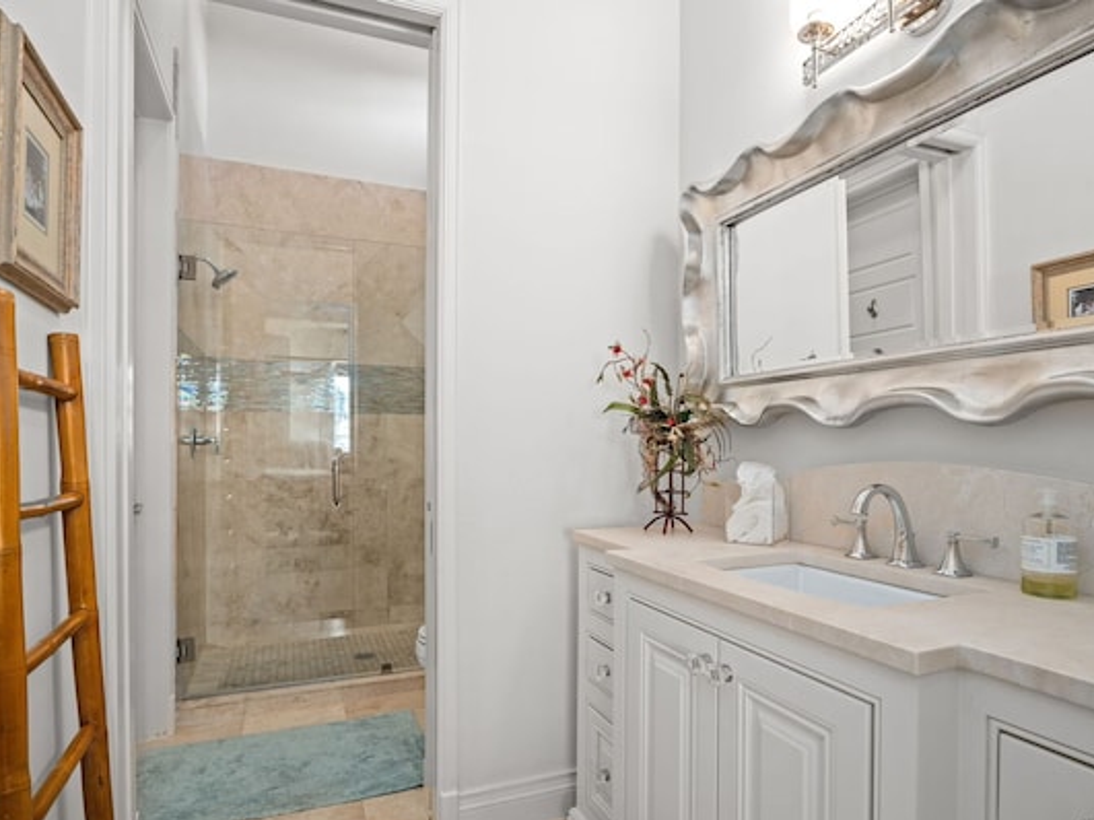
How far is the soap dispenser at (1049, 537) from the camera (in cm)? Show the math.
Endpoints: (1049, 489), (1049, 598)
True size: about 17.7 cm
Size in the image = 598 - 489 = 109 px
Focal length: about 630 px
Depth = focal length * true size / size in the image = 630 * 17.7 / 109 = 102.3 cm
